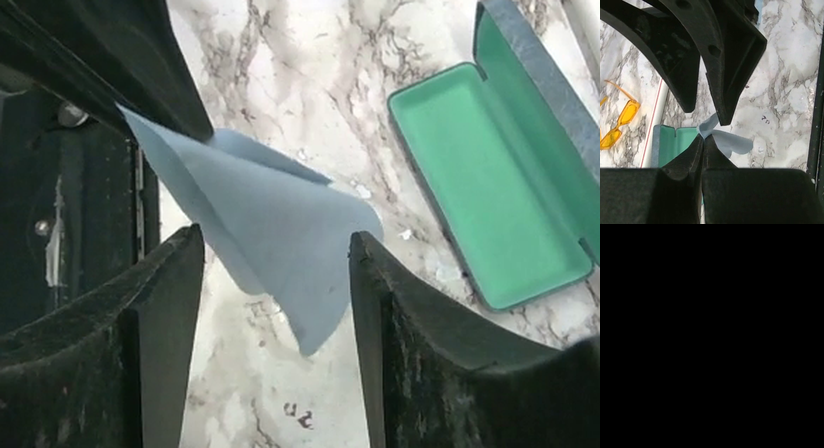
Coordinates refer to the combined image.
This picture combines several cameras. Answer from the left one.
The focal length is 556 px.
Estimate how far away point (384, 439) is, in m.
0.090
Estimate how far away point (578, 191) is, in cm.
29.9
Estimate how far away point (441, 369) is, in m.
0.061
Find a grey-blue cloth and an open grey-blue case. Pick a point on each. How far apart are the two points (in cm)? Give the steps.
Grey-blue cloth: pixel (264, 207), depth ≈ 14.7 cm
Open grey-blue case: pixel (517, 161), depth ≈ 35.5 cm
Offset across the image ≈ 15.2 cm
Depth offset = 35.5 − 14.7 = 20.8 cm
Total distance = √(offset across the image² + depth offset²) = √(15.2² + 20.8²) = 25.8 cm
